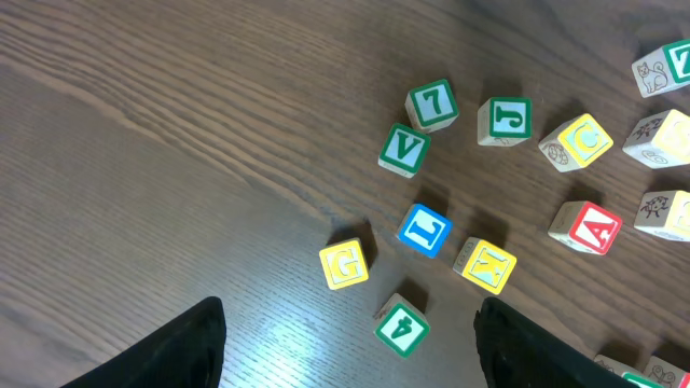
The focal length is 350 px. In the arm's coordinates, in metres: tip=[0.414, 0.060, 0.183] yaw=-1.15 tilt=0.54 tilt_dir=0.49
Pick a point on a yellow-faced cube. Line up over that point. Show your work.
Yellow-faced cube: pixel (343, 262)
Where the gripper would land: (353, 259)
Offset right in the picture ≈ -0.008 m
Offset up in the picture ≈ -0.002 m
Picture right, in the arm's axes = (cos(yaw), sin(yaw)) = (cos(-1.15), sin(-1.15)) = (0.408, -0.913)
Picture up, in the arm's axes = (-sin(yaw), cos(yaw)) = (0.913, 0.408)
Move = offset right × picture right + offset up × picture up = -0.008 × (0.408, -0.913) + (-0.002) × (0.913, 0.408) = (-0.005, 0.006) m
Goal = tip + move = (0.414, 0.060) + (-0.005, 0.006) = (0.409, 0.066) m
Length of the move = √((-0.005)² + 0.006²) = 0.008 m
Already lined up (within 0.02 m)? 0.008 < 0.02, so yes
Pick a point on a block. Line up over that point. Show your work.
Block: pixel (485, 264)
Where the gripper would land: (353, 259)
Offset right in the picture ≈ 0.094 m
Offset up in the picture ≈ -0.003 m
Picture right, in the arm's axes = (cos(yaw), sin(yaw)) = (cos(-1.15), sin(-1.15)) = (0.408, -0.913)
Picture up, in the arm's axes = (-sin(yaw), cos(yaw)) = (0.913, 0.408)
Move = offset right × picture right + offset up × picture up = 0.094 × (0.408, -0.913) + (-0.003) × (0.913, 0.408) = (0.036, -0.087) m
Goal = tip + move = (0.414, 0.060) + (0.036, -0.087) = (0.450, -0.027) m
Length of the move = √(0.036² + (-0.087)²) = 0.094 m
Already lined up (within 0.02 m)? 0.094 ≥ 0.02, so no
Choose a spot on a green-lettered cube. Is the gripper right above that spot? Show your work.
Green-lettered cube: pixel (504, 116)
Where the gripper would land: (353, 259)
Offset right in the picture ≈ 0.108 m
Offset up in the picture ≈ 0.105 m
Picture right, in the arm's axes = (cos(yaw), sin(yaw)) = (cos(-1.15), sin(-1.15)) = (0.408, -0.913)
Picture up, in the arm's axes = (-sin(yaw), cos(yaw)) = (0.913, 0.408)
Move = offset right × picture right + offset up × picture up = 0.108 × (0.408, -0.913) + 0.105 × (0.913, 0.408) = (0.140, -0.056) m
Goal = tip + move = (0.414, 0.060) + (0.140, -0.056) = (0.554, 0.004) m
Length of the move = √(0.140² + (-0.056)²) = 0.151 m
Lined up (within 0.02 m)? 0.151 ≥ 0.02, so no
